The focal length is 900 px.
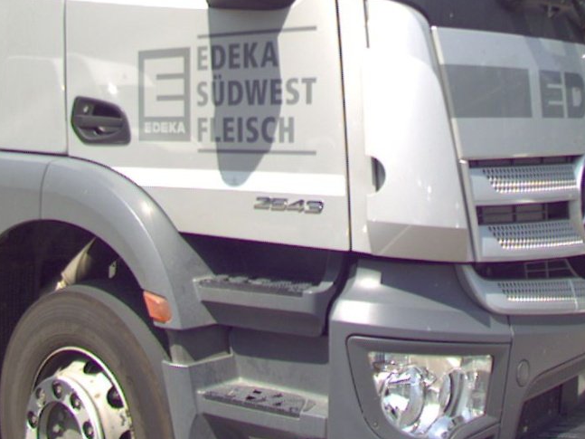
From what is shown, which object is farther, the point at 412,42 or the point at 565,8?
the point at 565,8

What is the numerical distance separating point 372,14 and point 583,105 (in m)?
0.83

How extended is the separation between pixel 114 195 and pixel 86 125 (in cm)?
29

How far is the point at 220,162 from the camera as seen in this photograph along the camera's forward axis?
259 cm

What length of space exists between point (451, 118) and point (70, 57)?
4.72 feet

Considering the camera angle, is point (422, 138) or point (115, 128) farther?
point (115, 128)

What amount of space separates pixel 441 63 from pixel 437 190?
0.32 m

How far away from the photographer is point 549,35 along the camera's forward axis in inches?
106

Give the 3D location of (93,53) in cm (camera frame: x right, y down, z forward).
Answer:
(-67, -54, 298)

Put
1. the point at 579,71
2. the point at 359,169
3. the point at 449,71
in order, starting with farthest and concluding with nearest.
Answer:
the point at 579,71
the point at 359,169
the point at 449,71

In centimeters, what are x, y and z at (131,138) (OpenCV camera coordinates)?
(-52, -25, 291)

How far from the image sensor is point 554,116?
8.61 feet

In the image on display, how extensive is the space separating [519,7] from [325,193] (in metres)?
0.76

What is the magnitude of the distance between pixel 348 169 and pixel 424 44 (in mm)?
468

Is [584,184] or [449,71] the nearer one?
[449,71]

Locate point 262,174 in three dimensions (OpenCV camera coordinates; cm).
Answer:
(-8, -12, 248)

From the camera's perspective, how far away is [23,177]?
3.07 meters

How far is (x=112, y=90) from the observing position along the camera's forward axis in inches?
115

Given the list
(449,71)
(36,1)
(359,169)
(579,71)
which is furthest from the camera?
(36,1)

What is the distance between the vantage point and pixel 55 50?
3.09 m

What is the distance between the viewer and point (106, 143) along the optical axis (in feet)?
9.74

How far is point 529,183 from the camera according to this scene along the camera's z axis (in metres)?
2.54

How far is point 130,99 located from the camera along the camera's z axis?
2.90 m
